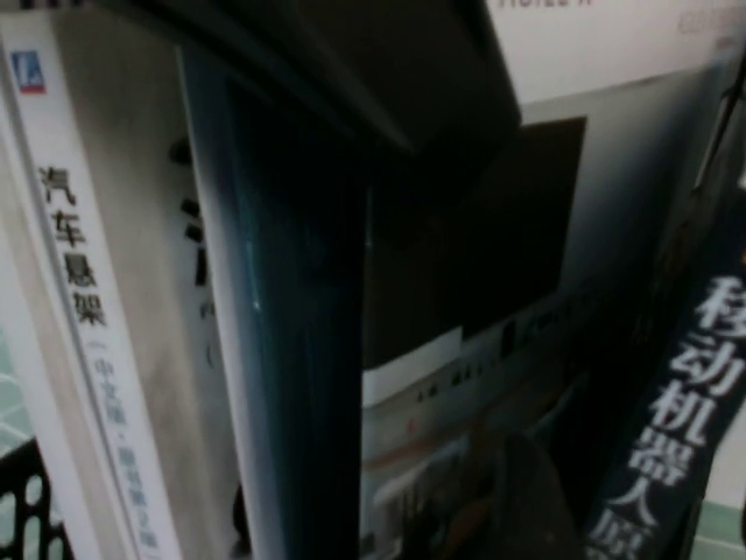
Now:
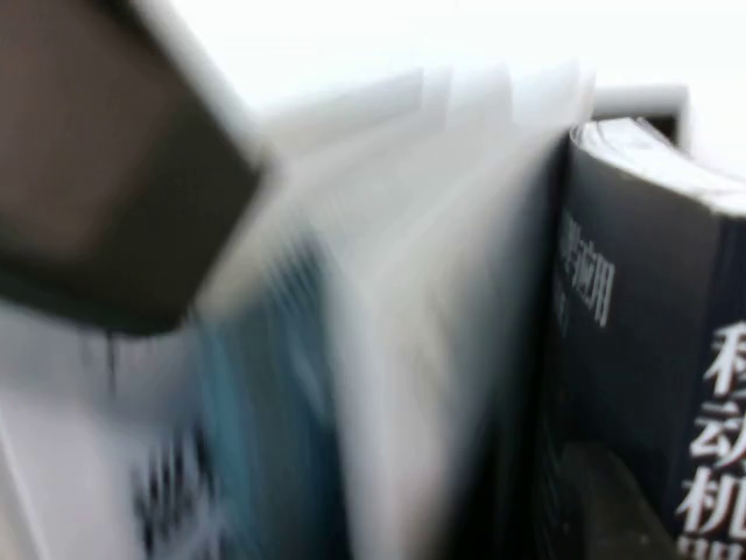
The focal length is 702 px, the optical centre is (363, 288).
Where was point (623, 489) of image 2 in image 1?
on the gripper
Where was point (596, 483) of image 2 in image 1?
on the gripper
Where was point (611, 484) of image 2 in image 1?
on the gripper
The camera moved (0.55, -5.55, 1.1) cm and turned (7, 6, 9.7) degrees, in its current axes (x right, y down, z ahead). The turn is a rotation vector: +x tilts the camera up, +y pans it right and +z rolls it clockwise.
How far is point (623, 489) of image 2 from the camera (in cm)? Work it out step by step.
Match in image 1: it moves with the camera, so can't triangulate
Depth by eye ~ 9.4 cm
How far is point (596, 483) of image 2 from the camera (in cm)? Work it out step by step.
Match in image 1: it moves with the camera, so can't triangulate
Depth by eye ~ 9.5 cm
